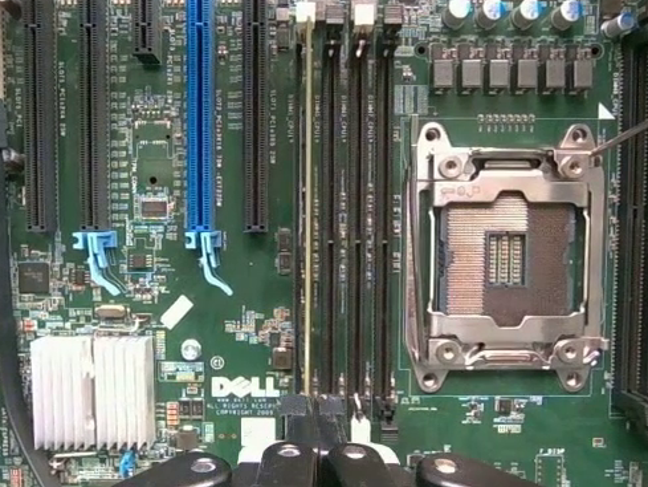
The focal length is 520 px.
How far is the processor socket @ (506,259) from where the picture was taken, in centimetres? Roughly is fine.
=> It's roughly 21 cm from the lens.
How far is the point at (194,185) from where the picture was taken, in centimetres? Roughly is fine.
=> It's roughly 19 cm from the lens.
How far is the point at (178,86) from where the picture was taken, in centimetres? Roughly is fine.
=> It's roughly 20 cm from the lens.
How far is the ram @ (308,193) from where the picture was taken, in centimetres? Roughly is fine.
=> It's roughly 17 cm from the lens.
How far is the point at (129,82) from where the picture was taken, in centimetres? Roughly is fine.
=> It's roughly 20 cm from the lens.
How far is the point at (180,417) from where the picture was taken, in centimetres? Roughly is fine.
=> It's roughly 20 cm from the lens.
